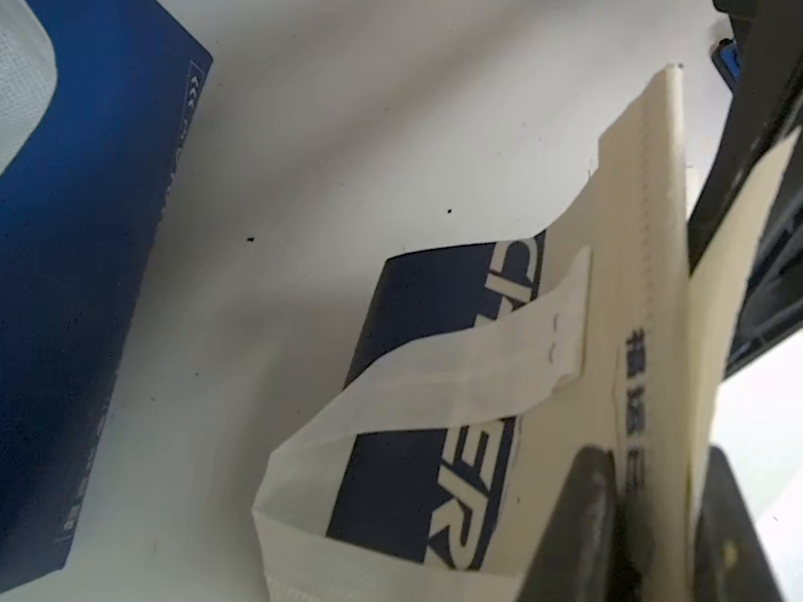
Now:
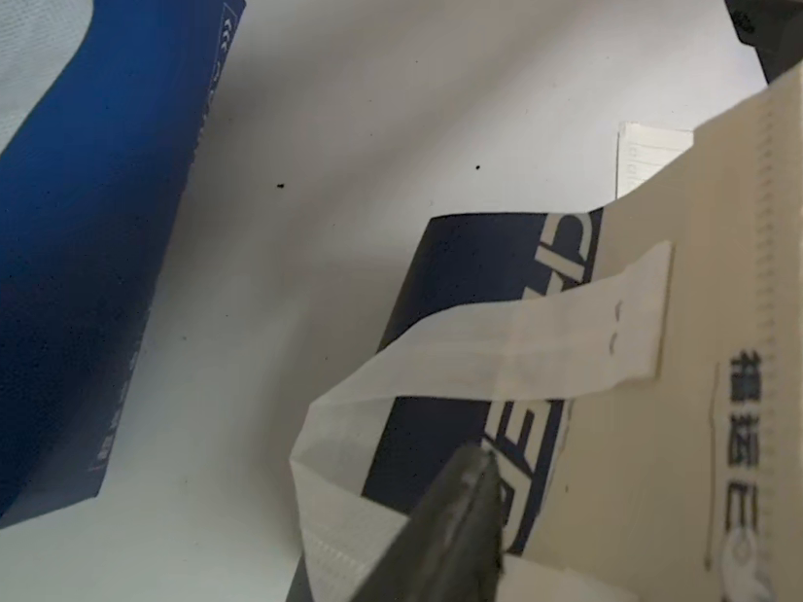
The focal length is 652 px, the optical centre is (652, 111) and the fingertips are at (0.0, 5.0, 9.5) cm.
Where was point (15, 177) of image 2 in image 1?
out of view
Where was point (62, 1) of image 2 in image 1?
[25, 71]
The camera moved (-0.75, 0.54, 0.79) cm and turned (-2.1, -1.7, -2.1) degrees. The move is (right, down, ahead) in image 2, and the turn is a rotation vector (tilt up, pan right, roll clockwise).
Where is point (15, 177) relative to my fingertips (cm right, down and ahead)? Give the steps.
Match in image 1: out of view, so can't triangulate
Depth ≈ 18.4 cm
Right of the camera ≈ -18.1 cm
Down from the camera ≈ 1.7 cm
Offset = (right, down, depth) - fingertips = (-18.1, 1.7, 18.4) - (0.0, 5.0, 9.5) = (-18.1, -3.3, 8.9) cm
Would the fingertips close on that exact spot? no
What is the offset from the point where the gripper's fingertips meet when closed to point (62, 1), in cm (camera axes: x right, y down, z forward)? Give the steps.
Match in image 1: (25, 71)
Lens distortion: small, but non-square pixels can throw off triangulation
Depth ≈ 19.7 cm
Right of the camera ≈ -17.9 cm
Down from the camera ≈ -3.1 cm
Offset = (right, down, depth) - fingertips = (-17.9, -3.1, 19.7) - (0.0, 5.0, 9.5) = (-17.9, -8.1, 10.2) cm
Would the fingertips close on that exact spot? no
